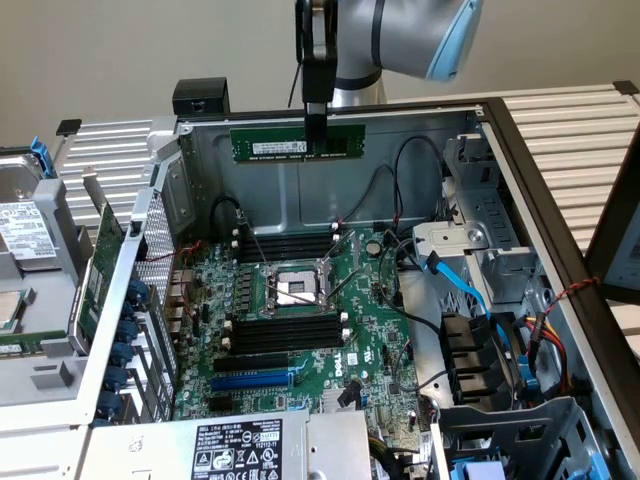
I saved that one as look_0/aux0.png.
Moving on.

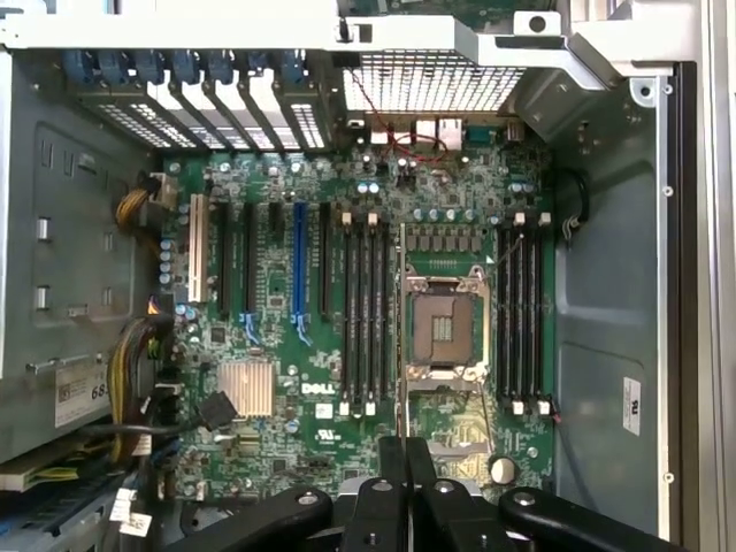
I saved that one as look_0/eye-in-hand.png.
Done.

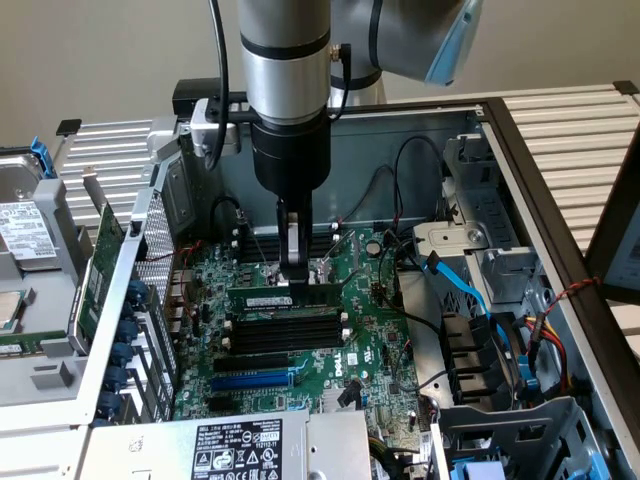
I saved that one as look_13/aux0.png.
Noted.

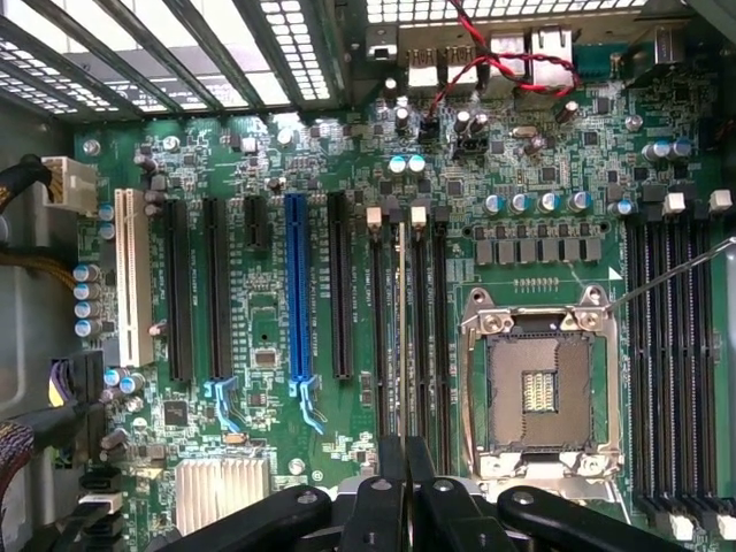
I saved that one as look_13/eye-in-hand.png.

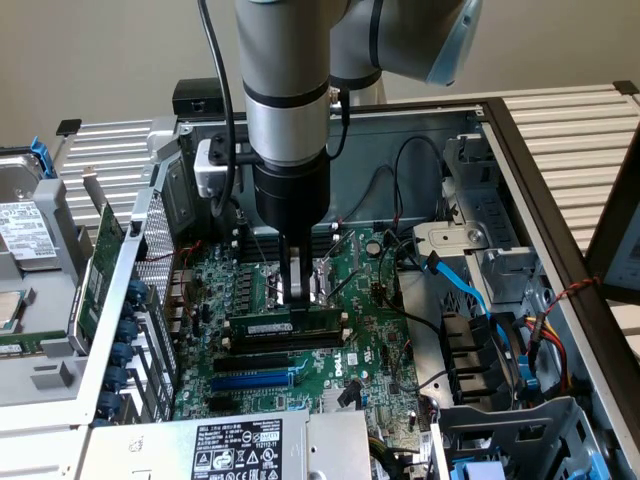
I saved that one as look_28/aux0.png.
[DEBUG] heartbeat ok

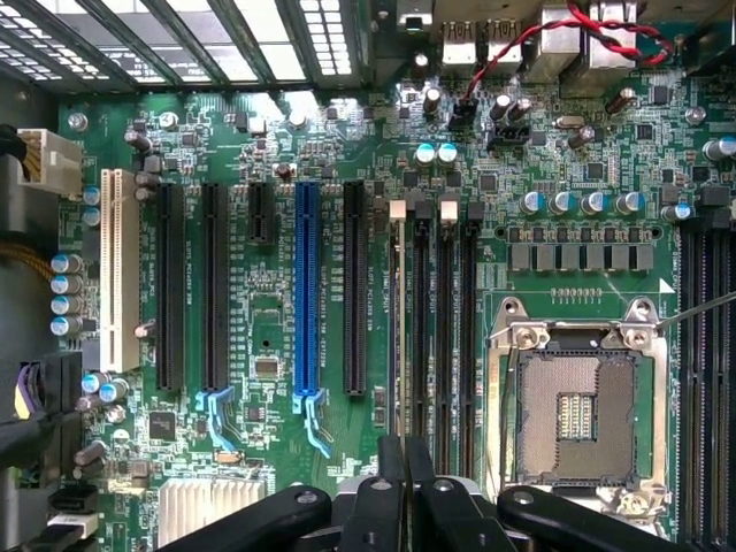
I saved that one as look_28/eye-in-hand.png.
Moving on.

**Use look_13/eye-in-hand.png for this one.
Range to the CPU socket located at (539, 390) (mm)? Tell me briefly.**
That's 221 millimeters.

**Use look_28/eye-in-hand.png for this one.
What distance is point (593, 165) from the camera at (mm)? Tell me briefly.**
Maybe 194 millimeters.

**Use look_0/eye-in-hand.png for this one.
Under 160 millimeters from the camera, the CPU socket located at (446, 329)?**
No.

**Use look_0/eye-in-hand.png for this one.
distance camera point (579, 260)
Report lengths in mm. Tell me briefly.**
Depth: 337 millimeters.

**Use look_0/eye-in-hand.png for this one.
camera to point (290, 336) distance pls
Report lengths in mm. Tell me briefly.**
Approximately 370 millimeters.

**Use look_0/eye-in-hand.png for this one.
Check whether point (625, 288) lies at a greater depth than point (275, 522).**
Yes.

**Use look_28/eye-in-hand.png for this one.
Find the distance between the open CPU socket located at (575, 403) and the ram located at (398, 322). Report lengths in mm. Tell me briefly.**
I'd say 84 millimeters.

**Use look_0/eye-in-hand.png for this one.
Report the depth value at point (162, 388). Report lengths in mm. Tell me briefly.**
It's 359 millimeters away.

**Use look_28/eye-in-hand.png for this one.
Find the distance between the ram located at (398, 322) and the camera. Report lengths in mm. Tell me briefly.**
About 196 millimeters.

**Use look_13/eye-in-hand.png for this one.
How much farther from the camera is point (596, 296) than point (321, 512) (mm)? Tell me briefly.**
About 130 millimeters.

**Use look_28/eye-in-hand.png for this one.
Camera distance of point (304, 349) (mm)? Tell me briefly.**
It's roughly 194 millimeters from the lens.

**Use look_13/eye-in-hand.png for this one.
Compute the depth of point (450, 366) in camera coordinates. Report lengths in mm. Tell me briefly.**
About 223 millimeters from the camera.

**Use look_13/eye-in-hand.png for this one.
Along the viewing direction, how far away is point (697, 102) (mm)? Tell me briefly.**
217 millimeters from the camera.

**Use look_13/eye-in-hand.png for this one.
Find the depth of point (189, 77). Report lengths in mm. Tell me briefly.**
Approximately 187 millimeters.

